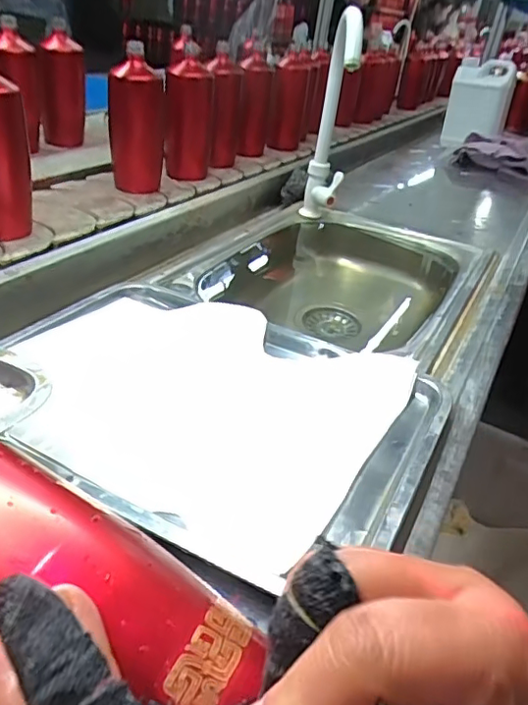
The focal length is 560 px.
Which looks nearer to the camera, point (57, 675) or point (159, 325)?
point (57, 675)

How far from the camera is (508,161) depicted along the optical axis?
1410mm

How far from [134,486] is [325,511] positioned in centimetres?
20.1

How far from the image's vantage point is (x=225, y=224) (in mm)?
975

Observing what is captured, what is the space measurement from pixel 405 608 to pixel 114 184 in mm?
910

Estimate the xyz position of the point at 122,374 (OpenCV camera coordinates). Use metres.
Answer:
(-0.157, 0.024, 0.619)

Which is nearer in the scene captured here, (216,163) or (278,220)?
(278,220)

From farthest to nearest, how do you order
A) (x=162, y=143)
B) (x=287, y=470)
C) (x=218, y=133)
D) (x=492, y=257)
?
(x=218, y=133)
(x=162, y=143)
(x=492, y=257)
(x=287, y=470)

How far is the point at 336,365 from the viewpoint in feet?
1.85

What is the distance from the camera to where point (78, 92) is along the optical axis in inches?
42.37

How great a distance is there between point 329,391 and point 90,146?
2.845ft

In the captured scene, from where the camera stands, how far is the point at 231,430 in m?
0.60

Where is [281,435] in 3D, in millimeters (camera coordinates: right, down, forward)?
(18, 87, 590)

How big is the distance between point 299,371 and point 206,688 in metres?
0.40

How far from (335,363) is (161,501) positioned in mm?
232

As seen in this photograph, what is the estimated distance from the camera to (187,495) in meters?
0.60

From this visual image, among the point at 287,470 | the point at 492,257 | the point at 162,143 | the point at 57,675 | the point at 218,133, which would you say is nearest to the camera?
the point at 57,675

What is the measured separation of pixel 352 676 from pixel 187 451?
1.562 feet

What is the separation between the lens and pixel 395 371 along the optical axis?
545 mm

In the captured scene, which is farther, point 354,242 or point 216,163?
point 216,163

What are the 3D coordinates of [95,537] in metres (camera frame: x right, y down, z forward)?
(-0.068, 0.075, 0.227)

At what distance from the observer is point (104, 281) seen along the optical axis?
0.78 m

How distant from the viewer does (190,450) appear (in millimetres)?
600
